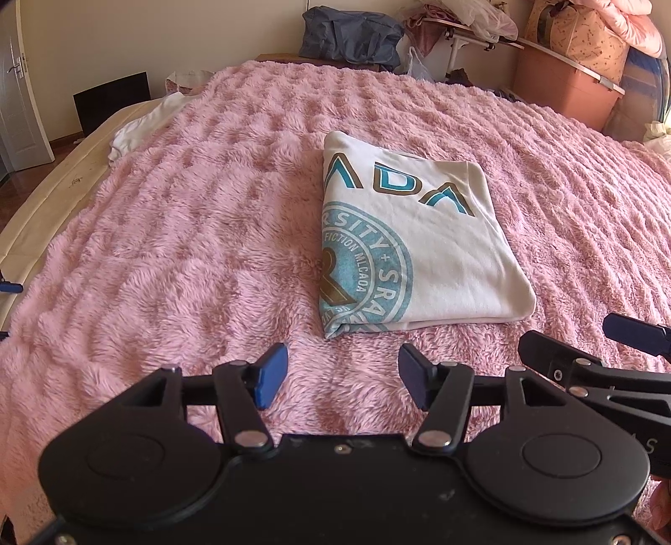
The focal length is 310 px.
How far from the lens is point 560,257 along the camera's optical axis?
0.399 metres

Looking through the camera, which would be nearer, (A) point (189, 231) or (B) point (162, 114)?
(A) point (189, 231)

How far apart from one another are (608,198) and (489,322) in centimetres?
57.2

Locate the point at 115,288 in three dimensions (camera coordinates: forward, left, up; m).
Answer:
(0.296, 0.269, -0.018)

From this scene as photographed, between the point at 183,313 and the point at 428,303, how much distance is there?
0.842ft

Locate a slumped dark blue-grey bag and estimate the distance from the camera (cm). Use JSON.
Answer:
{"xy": [352, 35], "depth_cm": 126.2}

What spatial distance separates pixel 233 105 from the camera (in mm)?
598

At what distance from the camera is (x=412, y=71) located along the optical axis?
4.649 ft

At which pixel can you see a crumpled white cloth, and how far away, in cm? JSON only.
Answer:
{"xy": [142, 125], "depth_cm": 66.5}

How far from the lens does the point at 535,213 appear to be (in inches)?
18.39

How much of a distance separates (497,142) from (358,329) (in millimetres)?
549

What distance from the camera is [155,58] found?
1.368 meters

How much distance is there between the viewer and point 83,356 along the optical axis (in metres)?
0.238

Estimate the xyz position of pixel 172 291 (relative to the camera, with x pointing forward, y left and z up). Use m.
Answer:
(0.302, 0.186, -0.020)

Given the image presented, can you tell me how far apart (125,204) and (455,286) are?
48.6cm

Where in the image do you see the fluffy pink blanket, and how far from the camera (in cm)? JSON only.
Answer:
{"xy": [188, 234], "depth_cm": 37.4}

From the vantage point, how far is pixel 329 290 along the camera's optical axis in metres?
0.322

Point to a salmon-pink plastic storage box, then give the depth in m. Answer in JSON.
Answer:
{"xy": [565, 90], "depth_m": 1.034}

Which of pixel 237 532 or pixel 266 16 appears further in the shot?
pixel 266 16

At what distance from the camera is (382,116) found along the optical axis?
0.606m

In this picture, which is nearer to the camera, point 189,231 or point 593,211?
point 189,231
